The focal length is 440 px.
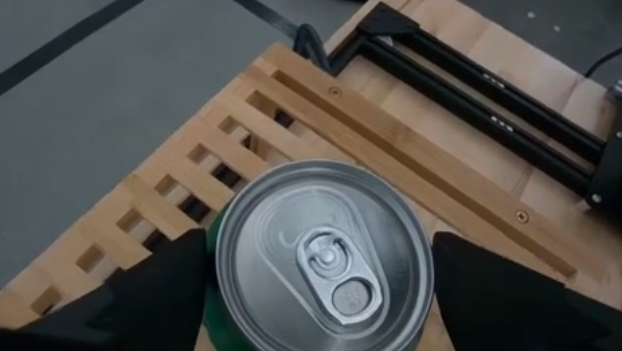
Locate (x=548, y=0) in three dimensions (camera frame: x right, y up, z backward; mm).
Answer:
(1168, 859, -2193)

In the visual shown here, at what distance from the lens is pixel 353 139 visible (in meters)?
0.276

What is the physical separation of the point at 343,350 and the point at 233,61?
1.543m

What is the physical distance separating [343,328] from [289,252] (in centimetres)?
2.2

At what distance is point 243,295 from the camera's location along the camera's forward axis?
3.93 inches

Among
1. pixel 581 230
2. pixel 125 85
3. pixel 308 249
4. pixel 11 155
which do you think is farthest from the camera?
pixel 125 85

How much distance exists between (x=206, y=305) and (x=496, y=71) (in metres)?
0.565

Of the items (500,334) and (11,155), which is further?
(11,155)

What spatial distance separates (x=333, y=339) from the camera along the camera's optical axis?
9.9cm

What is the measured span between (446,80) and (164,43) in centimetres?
125.0

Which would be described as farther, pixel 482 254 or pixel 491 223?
pixel 491 223

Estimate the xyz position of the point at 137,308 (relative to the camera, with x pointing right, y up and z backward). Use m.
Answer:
(-0.026, -0.020, -0.064)

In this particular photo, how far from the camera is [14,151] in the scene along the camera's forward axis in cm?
123.2

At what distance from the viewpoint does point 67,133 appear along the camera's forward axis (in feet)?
4.235

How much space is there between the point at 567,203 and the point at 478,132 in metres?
0.124

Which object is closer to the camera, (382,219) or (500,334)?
(500,334)

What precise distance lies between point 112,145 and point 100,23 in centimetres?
52.6

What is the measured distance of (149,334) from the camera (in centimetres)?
6.7

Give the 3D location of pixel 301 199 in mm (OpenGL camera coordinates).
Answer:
(-3, -6, -112)

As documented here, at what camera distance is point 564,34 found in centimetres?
208.9

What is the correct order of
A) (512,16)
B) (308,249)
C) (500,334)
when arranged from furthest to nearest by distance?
(512,16) → (308,249) → (500,334)

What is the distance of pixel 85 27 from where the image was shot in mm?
1498

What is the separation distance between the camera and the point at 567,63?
1991 millimetres
